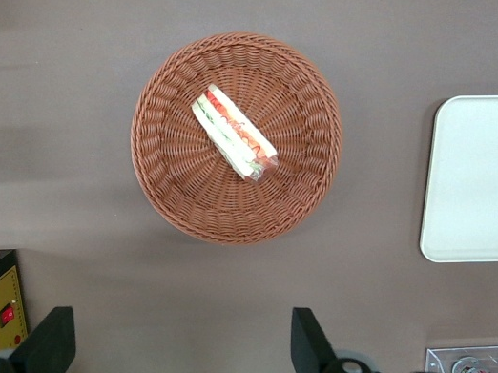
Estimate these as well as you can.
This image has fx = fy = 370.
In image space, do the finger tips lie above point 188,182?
No.
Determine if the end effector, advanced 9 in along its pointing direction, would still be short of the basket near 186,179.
Yes.
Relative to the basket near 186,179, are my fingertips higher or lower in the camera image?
Lower.
